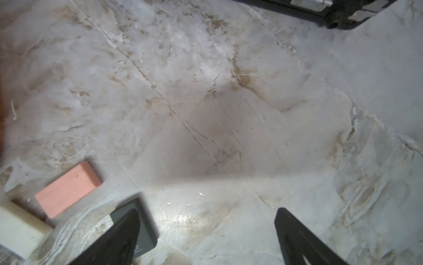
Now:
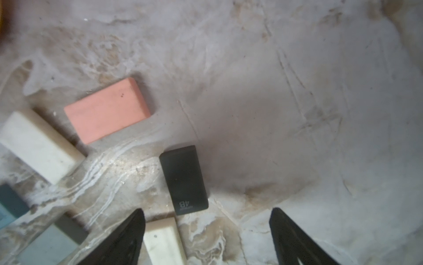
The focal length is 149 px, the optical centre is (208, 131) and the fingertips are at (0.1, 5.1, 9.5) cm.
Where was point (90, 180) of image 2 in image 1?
[58, 248]
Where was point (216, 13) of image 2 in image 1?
[137, 108]
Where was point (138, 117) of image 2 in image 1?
[90, 188]
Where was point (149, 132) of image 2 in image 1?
[102, 196]
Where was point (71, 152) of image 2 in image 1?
[40, 227]
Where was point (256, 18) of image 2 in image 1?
[162, 106]
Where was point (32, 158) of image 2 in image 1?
[9, 240]
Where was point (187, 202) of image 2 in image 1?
[137, 245]
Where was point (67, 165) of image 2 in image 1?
[37, 239]
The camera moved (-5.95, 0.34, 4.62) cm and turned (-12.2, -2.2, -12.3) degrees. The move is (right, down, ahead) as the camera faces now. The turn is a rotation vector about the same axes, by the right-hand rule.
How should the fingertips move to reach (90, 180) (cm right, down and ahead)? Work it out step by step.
Match in image 1: (58, 248)
Lens distortion: small
Corrected for the turn = (58, 248) rotated by (12.2, 2.2, 12.3) degrees = (69, 173)
Shift in x = 69 − 90 = -21 px
Pixels from centre = 69 − 208 = -139 px
Depth = (focal length × move right − pixels from centre × move ahead) ÷ shift = (149 × (-5.95) − (-139) × 4.62) ÷ (-21) = (-886.55 − (-642.18)) ÷ (-21) = -244.37 ÷ (-21) = 11.6 cm
Right of the camera ≈ -9.2 cm
Down from the camera ≈ 3.6 cm
From the fingertips = (right, down, depth) − fingertips = (-9.2, 3.6, 11.6) − (0.1, 5.1, 9.5) = (-9.3, -1.5, 2.1) cm
Is that point where the fingertips would close? no
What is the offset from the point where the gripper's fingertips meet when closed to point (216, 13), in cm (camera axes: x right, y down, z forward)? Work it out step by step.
Match in image 1: (137, 108)
Lens distortion: small
Corrected for the turn = (137, 108) rotated by (12.2, 2.2, 12.3) degrees = (150, 60)
Shift in x = 150 − 216 = -66 px
Pixels from centre = 150 − 208 = -58 px
Depth = (focal length × move right − pixels from centre × move ahead) ÷ shift = (149 × (-5.95) − (-58) × 4.62) ÷ (-66) = (-886.55 − (-267.96)) ÷ (-66) = -618.59 ÷ (-66) = 9.4 cm
Right of the camera ≈ 0.5 cm
Down from the camera ≈ -6.9 cm
From the fingertips = (right, down, depth) − fingertips = (0.5, -6.9, 9.4) − (0.1, 5.1, 9.5) = (0.4, -12.0, -0.1) cm
Is that point where the fingertips would close? no
